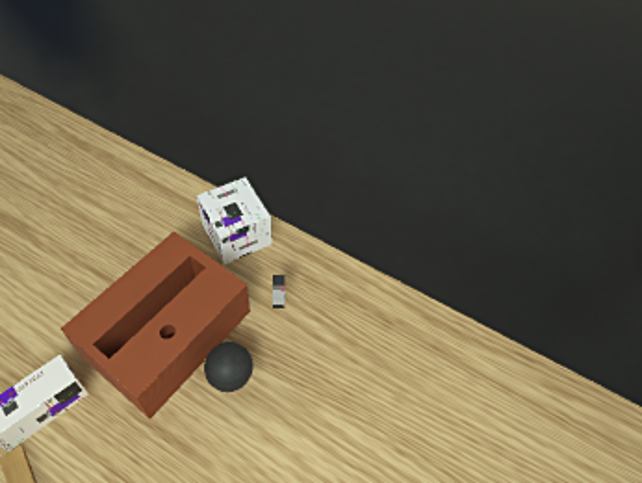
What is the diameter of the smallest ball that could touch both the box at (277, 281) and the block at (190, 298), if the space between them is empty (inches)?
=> 1.2
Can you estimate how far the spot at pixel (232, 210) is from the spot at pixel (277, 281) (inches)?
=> 4.8
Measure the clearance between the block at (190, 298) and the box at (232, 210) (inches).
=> 1.2
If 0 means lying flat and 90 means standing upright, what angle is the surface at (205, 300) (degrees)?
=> 0
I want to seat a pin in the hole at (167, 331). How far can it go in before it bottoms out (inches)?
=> 0.9
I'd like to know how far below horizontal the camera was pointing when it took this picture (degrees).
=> 55
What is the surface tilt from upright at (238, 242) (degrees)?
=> 0
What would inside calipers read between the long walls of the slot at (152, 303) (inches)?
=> 1.1
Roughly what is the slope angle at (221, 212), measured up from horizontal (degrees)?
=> 1
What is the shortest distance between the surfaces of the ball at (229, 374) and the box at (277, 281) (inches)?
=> 2.9
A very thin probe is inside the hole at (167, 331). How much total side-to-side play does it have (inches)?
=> 0.7
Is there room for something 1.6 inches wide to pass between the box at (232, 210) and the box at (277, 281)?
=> yes
